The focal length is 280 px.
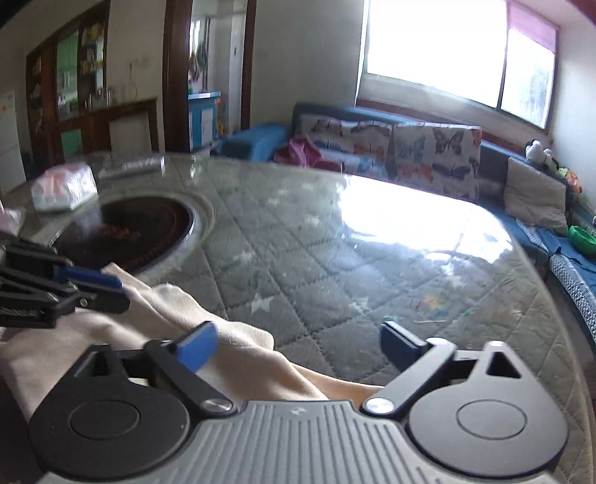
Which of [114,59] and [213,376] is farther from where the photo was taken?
[114,59]

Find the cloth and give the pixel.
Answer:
(231, 343)

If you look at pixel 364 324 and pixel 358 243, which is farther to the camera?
pixel 358 243

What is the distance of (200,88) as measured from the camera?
3.176 metres

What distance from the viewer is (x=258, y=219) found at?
35.3cm

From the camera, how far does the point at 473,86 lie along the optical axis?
72.74 inches

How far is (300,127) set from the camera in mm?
1673

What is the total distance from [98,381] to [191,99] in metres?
3.082

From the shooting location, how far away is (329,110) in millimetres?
1659

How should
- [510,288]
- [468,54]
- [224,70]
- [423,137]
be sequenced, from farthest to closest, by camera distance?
[224,70] > [468,54] > [423,137] > [510,288]

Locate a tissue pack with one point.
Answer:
[63,188]

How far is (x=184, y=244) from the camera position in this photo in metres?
0.298

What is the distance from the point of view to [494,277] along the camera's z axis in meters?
0.287

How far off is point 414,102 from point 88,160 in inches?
96.53

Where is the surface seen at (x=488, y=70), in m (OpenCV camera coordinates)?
(1.813, -1.792, 1.689)

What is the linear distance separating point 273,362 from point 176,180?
427 millimetres

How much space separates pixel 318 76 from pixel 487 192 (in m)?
1.422

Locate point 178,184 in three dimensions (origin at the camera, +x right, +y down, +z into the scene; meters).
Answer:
(-0.212, -0.129, 0.444)

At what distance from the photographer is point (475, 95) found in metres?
1.887
